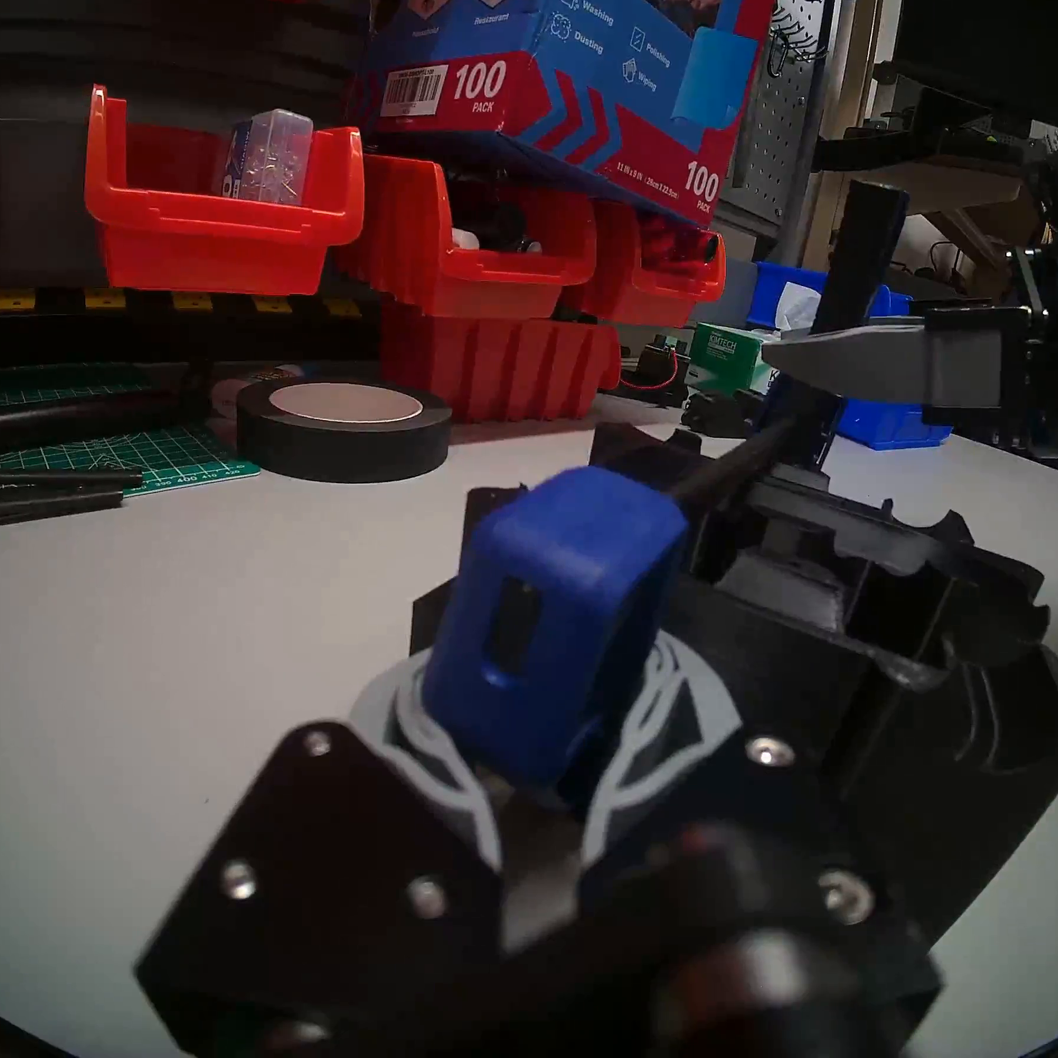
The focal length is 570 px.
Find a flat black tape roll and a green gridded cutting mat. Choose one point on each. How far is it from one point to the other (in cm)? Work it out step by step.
Flat black tape roll: pixel (343, 429), depth ≈ 25.4 cm
Green gridded cutting mat: pixel (186, 453), depth ≈ 25.7 cm
Offset across the image ≈ 8.0 cm
Depth offset = 25.7 - 25.4 = 0.3 cm
Total distance = √(offset across the image² + depth offset²) = √(8.0² + 0.3²) = 8.0 cm
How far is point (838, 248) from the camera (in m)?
0.199
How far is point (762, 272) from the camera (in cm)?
70.5
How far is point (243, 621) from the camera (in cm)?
15.9
